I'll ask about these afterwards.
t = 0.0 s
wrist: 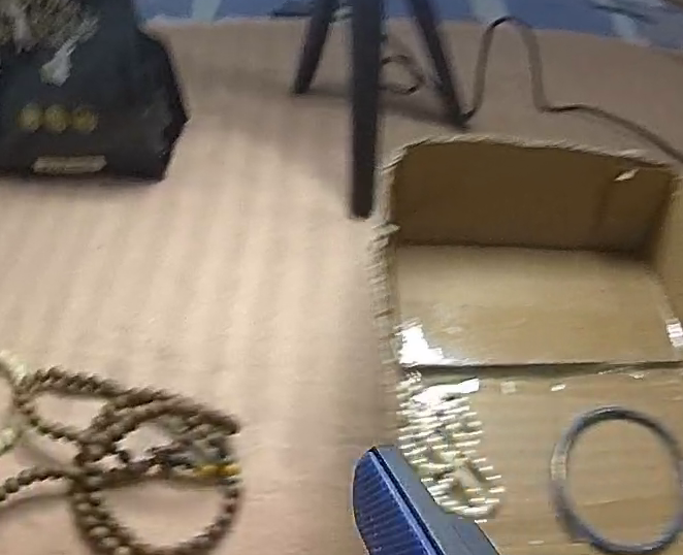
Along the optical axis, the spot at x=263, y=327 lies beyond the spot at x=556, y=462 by 0.05 metres.
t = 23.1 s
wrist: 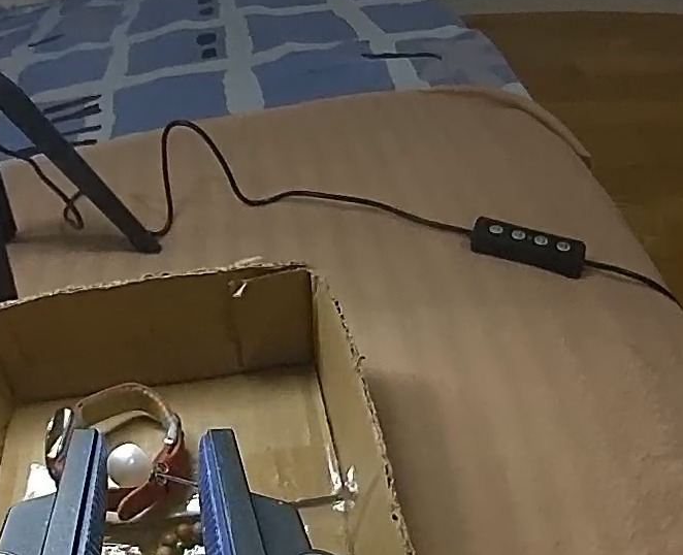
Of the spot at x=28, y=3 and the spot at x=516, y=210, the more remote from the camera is the spot at x=28, y=3.
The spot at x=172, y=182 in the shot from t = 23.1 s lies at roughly 0.44 metres from the camera.
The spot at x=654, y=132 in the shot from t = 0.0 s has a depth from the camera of 0.43 metres.
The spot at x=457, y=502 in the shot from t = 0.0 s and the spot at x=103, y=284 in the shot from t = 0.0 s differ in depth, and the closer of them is the spot at x=457, y=502 in the shot from t = 0.0 s.
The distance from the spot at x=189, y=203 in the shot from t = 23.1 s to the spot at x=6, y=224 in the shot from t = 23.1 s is 0.13 metres.
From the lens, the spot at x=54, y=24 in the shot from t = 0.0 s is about 0.31 metres away.
